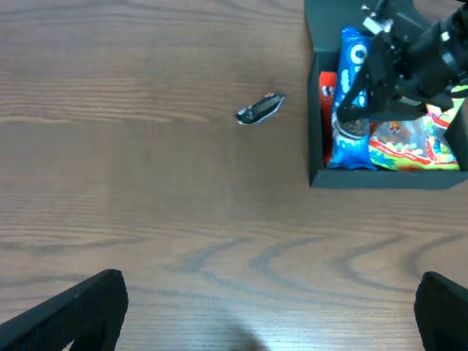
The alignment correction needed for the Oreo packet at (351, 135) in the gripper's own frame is 9.7 centimeters right and 4.8 centimeters down.
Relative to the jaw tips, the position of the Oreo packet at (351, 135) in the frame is higher.
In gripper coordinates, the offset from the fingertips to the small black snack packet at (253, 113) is 2.2 centimeters left, 5.4 centimeters down and 39.9 centimeters forward.
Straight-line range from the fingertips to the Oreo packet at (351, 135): 30.4 centimeters.
